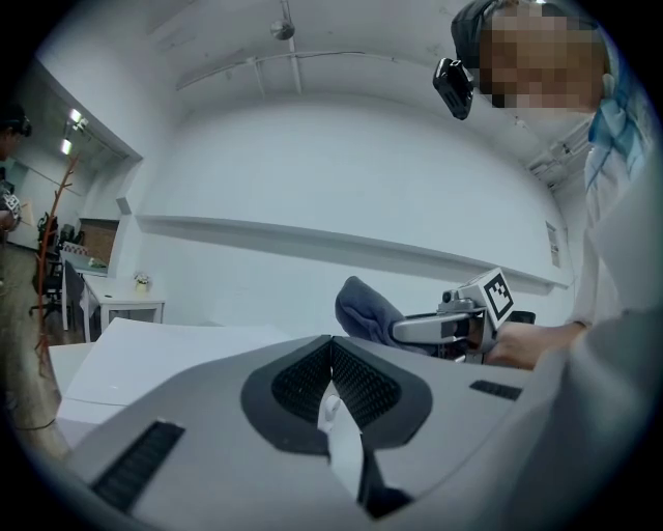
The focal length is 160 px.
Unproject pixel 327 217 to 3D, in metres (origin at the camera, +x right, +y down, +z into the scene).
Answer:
(-0.021, -0.267, 0.889)

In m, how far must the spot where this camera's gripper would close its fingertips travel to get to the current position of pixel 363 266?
0.894

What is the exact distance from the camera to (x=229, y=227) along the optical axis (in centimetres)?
104.0

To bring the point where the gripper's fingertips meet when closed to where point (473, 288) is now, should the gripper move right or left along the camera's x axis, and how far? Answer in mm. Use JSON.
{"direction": "right", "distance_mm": 185}

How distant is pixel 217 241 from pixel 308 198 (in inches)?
30.72

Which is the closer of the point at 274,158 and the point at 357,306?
the point at 357,306

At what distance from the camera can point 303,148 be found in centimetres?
92.1

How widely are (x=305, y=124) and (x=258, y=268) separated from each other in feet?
3.633

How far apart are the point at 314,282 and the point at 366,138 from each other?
105.2 cm

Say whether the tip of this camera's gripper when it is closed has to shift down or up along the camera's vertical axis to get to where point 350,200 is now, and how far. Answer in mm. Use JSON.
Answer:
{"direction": "up", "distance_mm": 425}

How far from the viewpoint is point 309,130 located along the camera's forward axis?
92.8 cm

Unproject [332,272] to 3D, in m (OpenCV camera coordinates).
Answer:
(0.004, 0.058, 0.985)

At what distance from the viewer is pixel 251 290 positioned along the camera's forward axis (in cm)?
98.5

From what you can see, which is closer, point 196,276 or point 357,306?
point 357,306

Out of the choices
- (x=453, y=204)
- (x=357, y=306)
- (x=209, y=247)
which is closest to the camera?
(x=357, y=306)

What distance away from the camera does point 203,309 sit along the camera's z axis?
0.967 m

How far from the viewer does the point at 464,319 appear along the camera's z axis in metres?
0.153

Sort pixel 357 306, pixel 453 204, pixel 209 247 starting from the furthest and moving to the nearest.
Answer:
pixel 209 247 > pixel 453 204 > pixel 357 306

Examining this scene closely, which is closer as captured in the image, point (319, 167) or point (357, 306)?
point (357, 306)

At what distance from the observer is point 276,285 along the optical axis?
0.986m

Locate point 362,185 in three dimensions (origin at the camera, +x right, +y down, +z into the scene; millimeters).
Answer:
(187, -478, 890)

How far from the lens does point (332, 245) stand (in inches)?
39.53

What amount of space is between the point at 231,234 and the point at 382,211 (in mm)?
1064

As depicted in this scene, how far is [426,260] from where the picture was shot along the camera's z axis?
0.974 meters

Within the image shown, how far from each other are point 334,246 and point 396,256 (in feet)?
1.360

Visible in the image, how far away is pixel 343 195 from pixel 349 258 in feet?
1.290

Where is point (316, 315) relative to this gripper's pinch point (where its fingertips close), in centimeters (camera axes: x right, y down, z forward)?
(-10.2, 28.0, 84.6)
